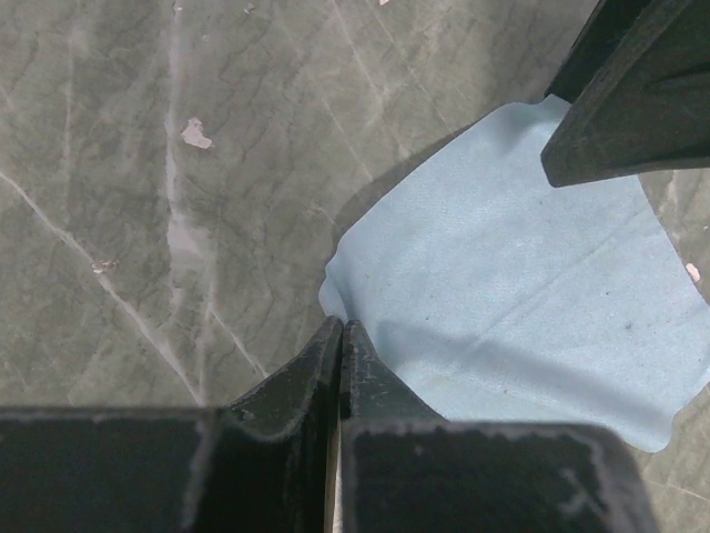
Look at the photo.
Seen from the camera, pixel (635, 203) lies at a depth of 18 cm.
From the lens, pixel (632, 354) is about 18 cm away.
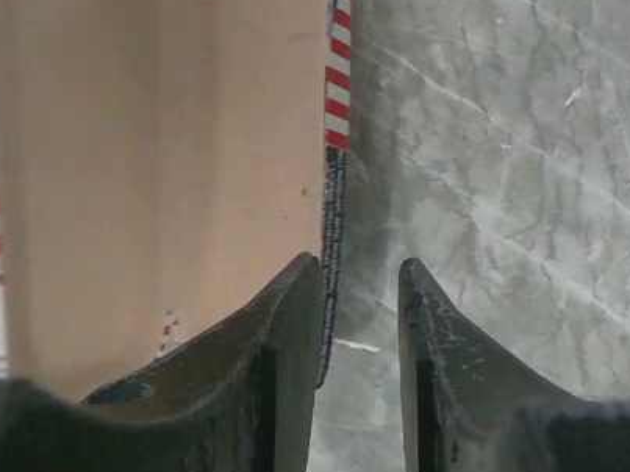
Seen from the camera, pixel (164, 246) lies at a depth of 23 cm.
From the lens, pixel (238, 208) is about 23 cm away.
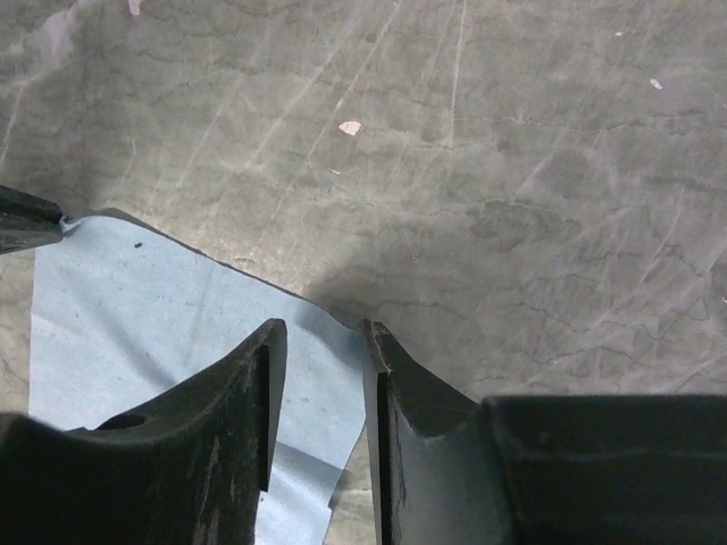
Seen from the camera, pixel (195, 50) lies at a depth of 14 cm.
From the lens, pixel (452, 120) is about 13 cm away.
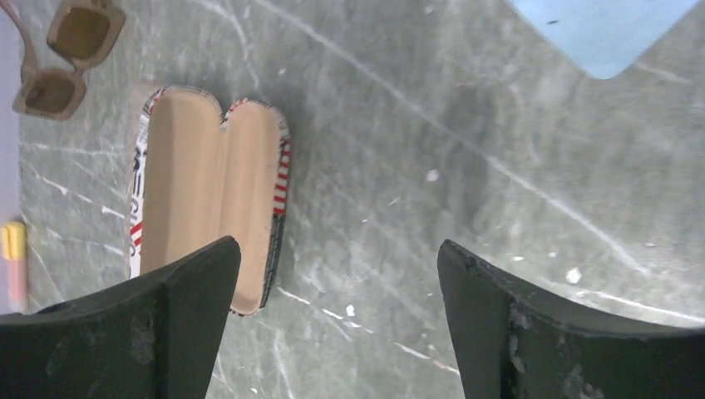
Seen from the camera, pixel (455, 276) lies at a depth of 12 cm.
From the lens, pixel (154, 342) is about 9 cm away.
